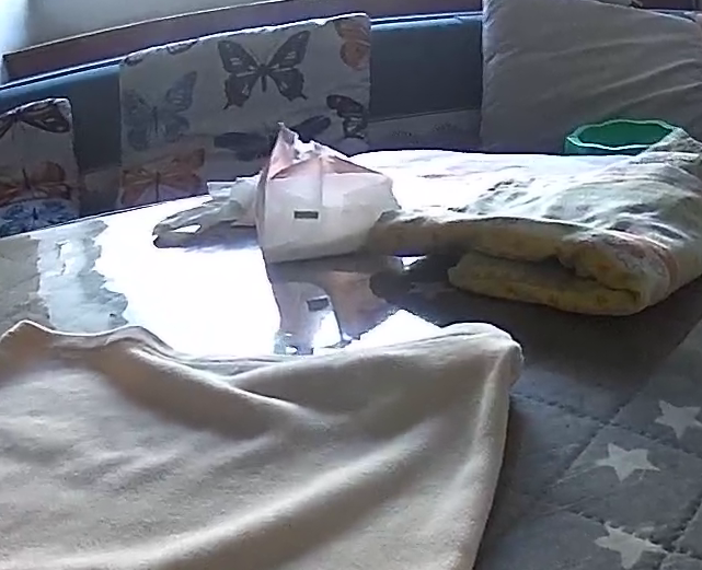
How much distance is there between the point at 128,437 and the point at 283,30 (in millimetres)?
1713

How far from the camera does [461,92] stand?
79.81 inches

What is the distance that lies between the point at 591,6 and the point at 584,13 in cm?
3.7

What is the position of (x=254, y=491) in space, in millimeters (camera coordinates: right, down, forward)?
(-35, 74, 286)

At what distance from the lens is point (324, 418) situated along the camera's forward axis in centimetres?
32.7

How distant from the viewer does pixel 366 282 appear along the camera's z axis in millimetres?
478

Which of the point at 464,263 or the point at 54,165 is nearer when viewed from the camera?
the point at 464,263

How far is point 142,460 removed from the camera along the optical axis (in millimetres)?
318

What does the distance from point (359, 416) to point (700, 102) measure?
6.012ft

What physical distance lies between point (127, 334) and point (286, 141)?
0.19 m

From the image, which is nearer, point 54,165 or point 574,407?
point 574,407

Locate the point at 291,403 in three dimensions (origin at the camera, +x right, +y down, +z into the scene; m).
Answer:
(-0.025, 0.049, 0.338)

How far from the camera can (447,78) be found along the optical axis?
2.02 metres

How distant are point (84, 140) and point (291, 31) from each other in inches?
22.49

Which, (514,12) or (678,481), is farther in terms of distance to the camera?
(514,12)

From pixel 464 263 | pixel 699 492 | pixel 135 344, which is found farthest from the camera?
pixel 464 263

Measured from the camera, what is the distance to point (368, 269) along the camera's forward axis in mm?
498

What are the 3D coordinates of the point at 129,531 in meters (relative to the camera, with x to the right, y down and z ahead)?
(-0.080, 0.085, 0.273)

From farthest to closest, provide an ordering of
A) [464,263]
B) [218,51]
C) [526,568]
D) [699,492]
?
[218,51] → [464,263] → [699,492] → [526,568]

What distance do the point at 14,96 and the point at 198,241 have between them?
5.275ft

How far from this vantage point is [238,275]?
0.52 m

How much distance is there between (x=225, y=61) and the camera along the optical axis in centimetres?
189.6

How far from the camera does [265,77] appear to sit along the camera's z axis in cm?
190.5
